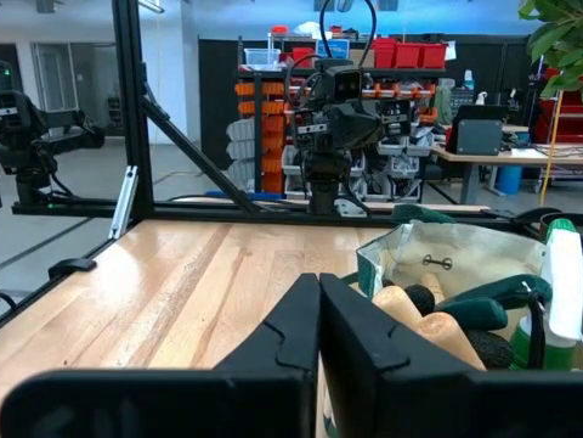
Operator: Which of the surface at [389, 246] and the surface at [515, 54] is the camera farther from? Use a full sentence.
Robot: Depth comparison of the surface at [389, 246] and the surface at [515, 54]: the farther is the surface at [515, 54].
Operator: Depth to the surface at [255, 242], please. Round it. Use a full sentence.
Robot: Measured from the camera, the surface at [255, 242] is 0.7 m away.
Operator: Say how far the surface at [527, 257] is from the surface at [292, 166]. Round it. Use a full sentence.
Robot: The distance from the surface at [527, 257] to the surface at [292, 166] is 2.2 m.
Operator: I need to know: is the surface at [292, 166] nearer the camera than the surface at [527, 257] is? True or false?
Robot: False
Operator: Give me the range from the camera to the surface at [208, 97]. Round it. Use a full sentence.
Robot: From the lens, the surface at [208, 97] is about 3.7 m away.
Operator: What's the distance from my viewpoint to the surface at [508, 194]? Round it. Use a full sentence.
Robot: The estimated depth of the surface at [508, 194] from the camera is 3.8 m.
